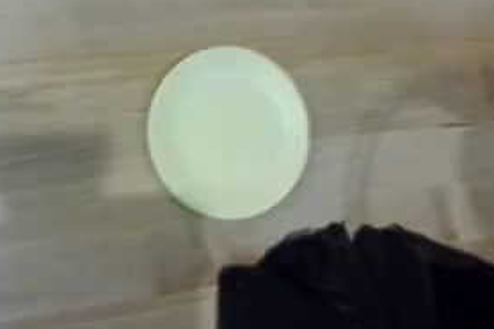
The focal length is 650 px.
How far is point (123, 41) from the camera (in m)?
0.420
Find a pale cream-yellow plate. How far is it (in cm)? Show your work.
Location: (230, 128)
Opposite edges: (228, 47), (228, 217)
Size in the image = 217 − 47 = 170 px
Physical size ≈ 11.5 cm
Depth = focal length × physical size ÷ size in the image = 650 × 11.5 ÷ 170 = 44.0 cm
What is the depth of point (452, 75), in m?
0.501
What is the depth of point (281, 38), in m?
0.456
